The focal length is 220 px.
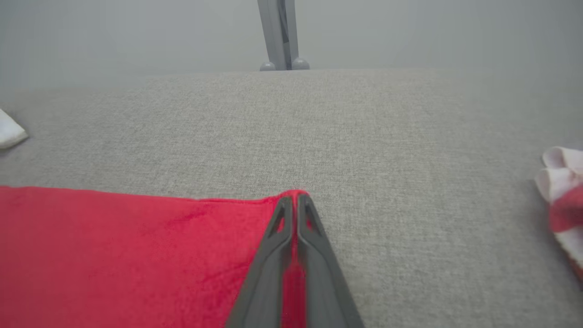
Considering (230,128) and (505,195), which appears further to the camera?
(230,128)

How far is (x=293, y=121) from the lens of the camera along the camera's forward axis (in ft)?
0.554

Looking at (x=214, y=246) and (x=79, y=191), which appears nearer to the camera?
(x=214, y=246)

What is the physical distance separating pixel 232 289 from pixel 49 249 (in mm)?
104

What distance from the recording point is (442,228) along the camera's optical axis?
107 millimetres

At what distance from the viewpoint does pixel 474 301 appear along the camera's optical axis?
8.8 cm

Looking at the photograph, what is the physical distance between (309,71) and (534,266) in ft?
0.719

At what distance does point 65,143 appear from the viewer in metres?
0.180

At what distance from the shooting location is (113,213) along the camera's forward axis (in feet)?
0.404

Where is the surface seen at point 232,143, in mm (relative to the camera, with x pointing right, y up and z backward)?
(-41, 27, -158)

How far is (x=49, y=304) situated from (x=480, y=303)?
0.186 meters

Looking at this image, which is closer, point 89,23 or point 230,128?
point 230,128

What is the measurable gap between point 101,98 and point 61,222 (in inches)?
6.80

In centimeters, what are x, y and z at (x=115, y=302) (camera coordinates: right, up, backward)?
(-7.6, -5.3, -9.5)

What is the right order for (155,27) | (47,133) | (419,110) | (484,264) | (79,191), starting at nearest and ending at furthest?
(484,264) < (79,191) < (419,110) < (47,133) < (155,27)

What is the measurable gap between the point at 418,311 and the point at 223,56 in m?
0.592

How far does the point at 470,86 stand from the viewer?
0.186 meters

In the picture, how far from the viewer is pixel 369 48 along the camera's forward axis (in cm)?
46.7

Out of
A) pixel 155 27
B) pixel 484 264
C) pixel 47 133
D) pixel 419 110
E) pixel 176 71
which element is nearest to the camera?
pixel 484 264

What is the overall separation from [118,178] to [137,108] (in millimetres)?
94

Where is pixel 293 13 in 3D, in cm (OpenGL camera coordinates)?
(0.7, 33.6, -44.0)

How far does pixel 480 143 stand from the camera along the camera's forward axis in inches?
5.53

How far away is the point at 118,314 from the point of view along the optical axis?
92 mm
